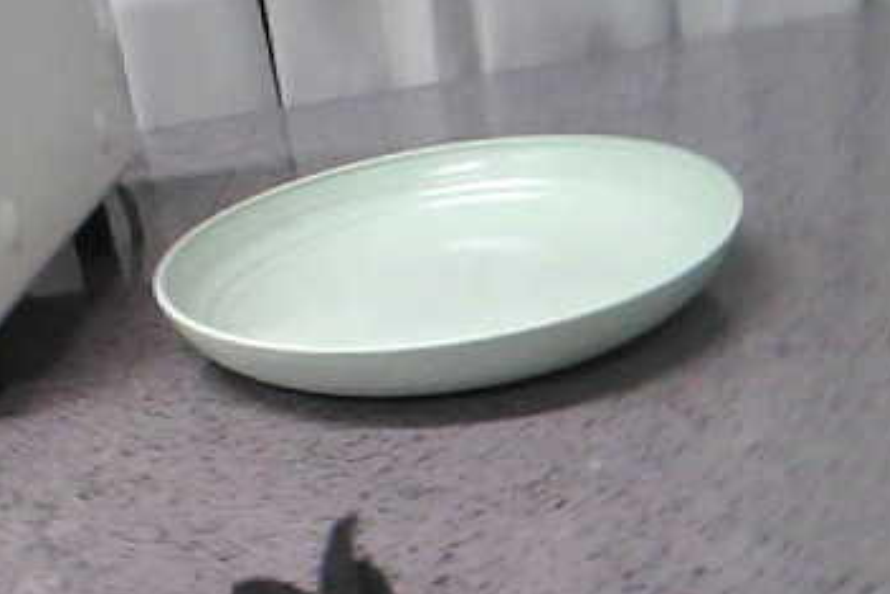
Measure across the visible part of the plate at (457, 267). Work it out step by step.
True size ≈ 18.4 cm
Opposite edges: (166, 312), (737, 224)
Size in the image = sqrt((737 - 166)^2 + (312 - 224)^2) = 578 px
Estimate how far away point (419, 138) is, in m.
0.644
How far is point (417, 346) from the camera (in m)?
0.339
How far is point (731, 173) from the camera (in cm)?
50.8
